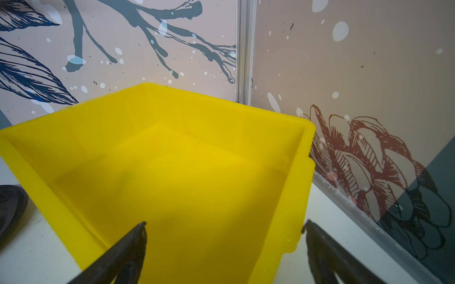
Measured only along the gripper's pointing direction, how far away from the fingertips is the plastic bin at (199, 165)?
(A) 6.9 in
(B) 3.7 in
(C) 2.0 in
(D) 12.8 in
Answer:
(A) 6.9 in
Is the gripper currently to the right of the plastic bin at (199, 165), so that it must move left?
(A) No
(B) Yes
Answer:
(B) Yes
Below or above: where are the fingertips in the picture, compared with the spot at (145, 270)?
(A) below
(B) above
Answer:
(B) above
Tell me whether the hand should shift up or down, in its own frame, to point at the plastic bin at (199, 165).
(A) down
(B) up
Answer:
(A) down
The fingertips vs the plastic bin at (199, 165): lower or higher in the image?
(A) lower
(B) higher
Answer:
(A) lower
